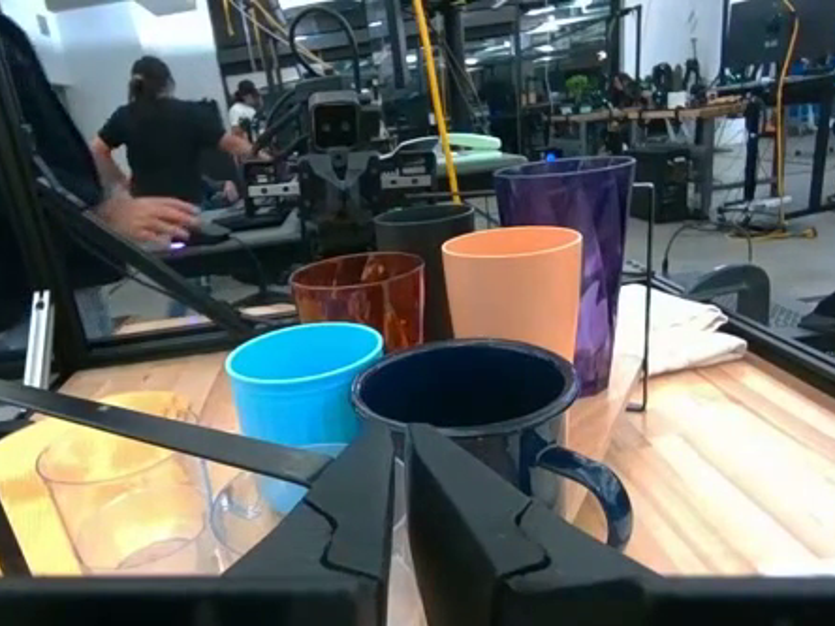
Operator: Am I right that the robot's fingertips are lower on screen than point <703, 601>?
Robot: Nope.
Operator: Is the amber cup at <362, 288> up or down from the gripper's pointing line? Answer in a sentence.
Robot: In the gripper frame, the vertical direction toward the amber cup at <362, 288> is down.
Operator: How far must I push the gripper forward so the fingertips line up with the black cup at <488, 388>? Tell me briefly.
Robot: Approx. 19.3 centimeters.
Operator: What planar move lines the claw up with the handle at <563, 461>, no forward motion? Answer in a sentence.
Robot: The move is 7.4 centimeters to the right and 7.0 centimeters down.
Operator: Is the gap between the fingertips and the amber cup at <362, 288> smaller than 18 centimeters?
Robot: nope
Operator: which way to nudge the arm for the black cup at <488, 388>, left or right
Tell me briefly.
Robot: Right.
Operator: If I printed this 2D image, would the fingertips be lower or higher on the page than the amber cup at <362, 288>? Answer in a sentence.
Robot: In the 2D image, the fingertips appear lower than the amber cup at <362, 288>.
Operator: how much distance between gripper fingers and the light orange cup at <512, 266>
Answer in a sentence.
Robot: That's about 22.3 centimeters.
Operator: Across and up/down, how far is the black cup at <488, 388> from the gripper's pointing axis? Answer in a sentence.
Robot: To center the black cup at <488, 388> on the tool axis, the gripper moves 6.3 centimeters to the right and 7.7 centimeters down.
